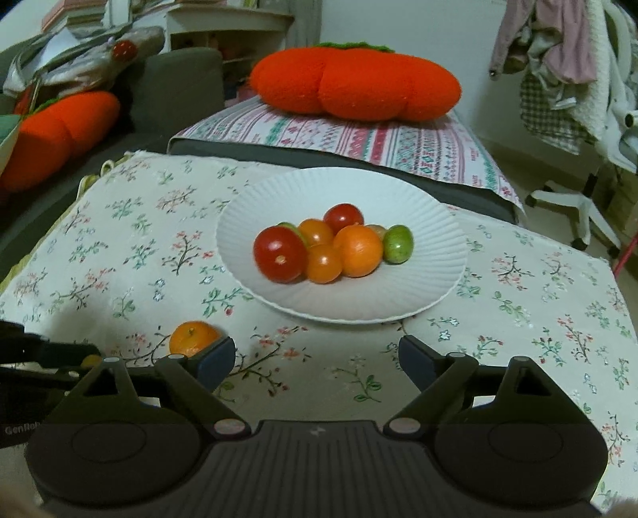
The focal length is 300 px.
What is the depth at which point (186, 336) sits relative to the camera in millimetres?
171

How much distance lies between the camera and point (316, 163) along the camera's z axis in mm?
377

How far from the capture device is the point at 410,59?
0.350m

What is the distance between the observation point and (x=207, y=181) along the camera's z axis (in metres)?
0.360

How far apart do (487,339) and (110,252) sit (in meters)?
0.373

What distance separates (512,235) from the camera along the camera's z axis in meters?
0.314

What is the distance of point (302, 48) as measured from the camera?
1.288 feet

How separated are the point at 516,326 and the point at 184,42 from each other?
168.3cm

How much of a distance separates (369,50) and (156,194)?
1.224 ft

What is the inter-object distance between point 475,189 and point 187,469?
402 millimetres

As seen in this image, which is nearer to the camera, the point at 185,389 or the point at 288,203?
the point at 185,389

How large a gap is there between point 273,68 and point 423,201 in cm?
30.9

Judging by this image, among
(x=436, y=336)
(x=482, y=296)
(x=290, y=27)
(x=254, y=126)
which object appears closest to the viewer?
(x=436, y=336)

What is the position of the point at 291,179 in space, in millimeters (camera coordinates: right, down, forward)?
(-27, -98, 305)

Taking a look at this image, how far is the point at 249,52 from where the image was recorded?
1442 mm

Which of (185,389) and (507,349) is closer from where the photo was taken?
(185,389)

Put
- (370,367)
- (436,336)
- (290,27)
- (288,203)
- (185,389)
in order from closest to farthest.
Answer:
1. (185,389)
2. (370,367)
3. (436,336)
4. (288,203)
5. (290,27)

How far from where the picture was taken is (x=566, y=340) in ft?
0.669

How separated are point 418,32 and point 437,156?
1.529m

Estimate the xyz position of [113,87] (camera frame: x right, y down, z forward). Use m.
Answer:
(-0.427, -0.386, 0.421)

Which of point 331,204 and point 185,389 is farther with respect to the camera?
point 331,204

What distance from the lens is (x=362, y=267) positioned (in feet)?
0.743

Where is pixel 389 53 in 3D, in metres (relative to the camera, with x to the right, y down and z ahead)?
(0.111, -0.331, 0.354)
